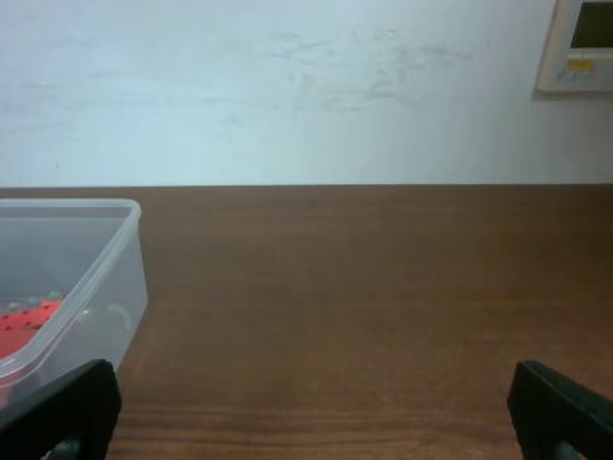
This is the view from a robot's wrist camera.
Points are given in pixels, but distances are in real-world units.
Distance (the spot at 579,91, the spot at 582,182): 15 centimetres.
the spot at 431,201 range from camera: 58 centimetres.
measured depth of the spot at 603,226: 52 centimetres.
